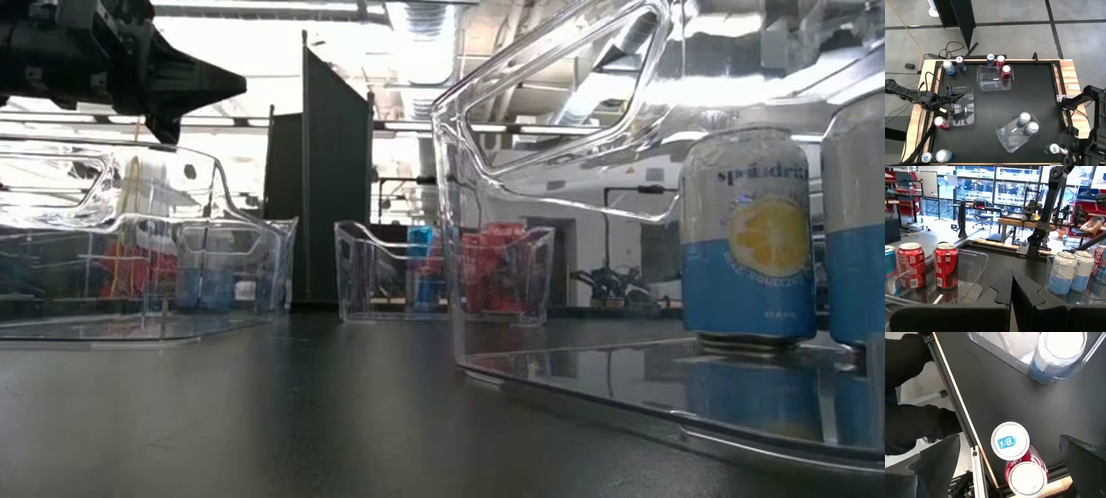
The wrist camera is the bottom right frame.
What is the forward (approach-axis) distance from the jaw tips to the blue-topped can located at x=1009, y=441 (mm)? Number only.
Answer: 75
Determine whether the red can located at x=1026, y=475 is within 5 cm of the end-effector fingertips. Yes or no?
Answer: No
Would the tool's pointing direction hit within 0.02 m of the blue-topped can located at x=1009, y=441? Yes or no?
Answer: No
